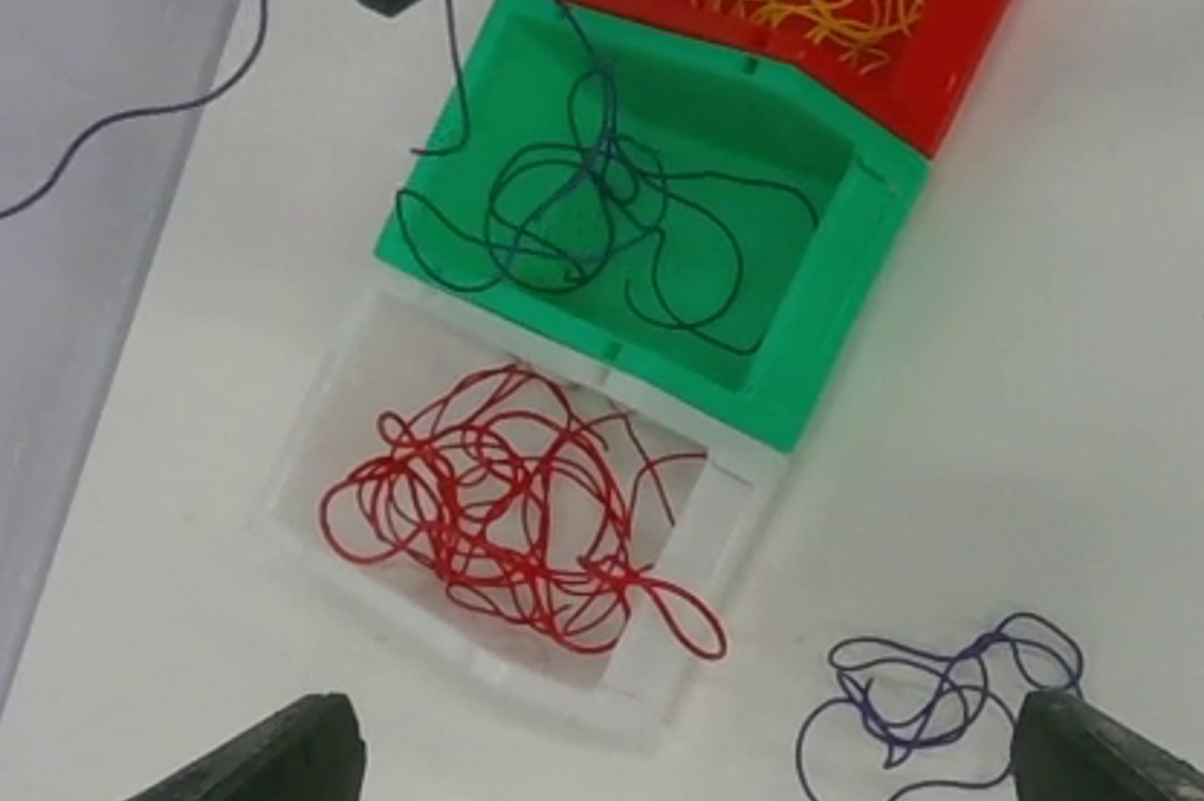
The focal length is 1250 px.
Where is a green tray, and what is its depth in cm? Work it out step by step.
Pixel: (727, 114)
Endpoints: (584, 351), (727, 51)
Span in pixels = sqrt((727 - 584)^2 + (351 - 51)^2) = 332 px
Real span ≈ 11.8 cm
Depth = focal length * real span / span in pixels = 1250 * 11.8 / 332 = 44.4 cm
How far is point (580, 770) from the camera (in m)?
0.512
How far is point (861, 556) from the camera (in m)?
0.477
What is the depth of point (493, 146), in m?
0.514
